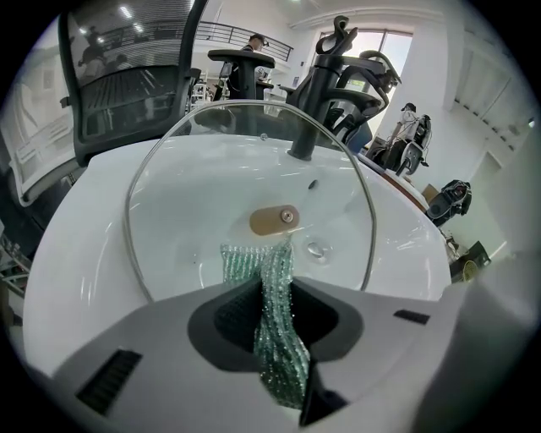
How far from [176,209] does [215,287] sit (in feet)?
0.32

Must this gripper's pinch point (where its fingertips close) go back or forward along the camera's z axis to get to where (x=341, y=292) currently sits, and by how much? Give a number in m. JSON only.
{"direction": "back", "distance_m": 0.042}

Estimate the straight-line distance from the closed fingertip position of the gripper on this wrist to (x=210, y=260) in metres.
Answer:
0.11

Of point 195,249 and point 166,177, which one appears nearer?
point 166,177

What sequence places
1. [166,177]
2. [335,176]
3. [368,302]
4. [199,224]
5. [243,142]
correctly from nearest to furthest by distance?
[368,302] < [166,177] < [199,224] < [243,142] < [335,176]

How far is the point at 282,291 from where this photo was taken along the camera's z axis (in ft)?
0.30

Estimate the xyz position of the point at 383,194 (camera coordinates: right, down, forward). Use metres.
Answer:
(0.320, -0.058, 0.293)

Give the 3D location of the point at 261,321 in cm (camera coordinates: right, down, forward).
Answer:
(-0.8, 9.1, 9.0)

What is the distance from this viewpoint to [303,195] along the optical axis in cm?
21.4

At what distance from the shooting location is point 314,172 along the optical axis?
205 millimetres

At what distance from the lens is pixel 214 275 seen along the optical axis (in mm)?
158

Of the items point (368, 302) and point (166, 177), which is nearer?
point (368, 302)

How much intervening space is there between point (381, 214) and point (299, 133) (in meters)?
0.31

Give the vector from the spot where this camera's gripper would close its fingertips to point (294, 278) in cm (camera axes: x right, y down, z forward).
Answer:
(1.1, -0.3, -1.5)

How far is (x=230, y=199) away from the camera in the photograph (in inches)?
5.92

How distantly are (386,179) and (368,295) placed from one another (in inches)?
42.59

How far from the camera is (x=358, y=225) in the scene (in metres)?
0.31

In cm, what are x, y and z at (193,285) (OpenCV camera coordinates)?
(-10.3, 9.4, 14.2)

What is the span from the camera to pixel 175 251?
0.13 m

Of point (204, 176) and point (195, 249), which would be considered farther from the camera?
point (195, 249)

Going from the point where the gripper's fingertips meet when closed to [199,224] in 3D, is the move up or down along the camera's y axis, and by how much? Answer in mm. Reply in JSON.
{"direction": "up", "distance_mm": 42}

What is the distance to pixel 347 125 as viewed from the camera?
68.6 centimetres

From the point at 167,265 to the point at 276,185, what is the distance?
0.593ft

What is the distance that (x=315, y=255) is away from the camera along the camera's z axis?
0.781 ft

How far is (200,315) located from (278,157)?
0.685 ft

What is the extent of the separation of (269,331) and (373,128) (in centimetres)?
359.0

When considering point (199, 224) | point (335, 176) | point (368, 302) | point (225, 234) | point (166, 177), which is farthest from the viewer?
point (335, 176)
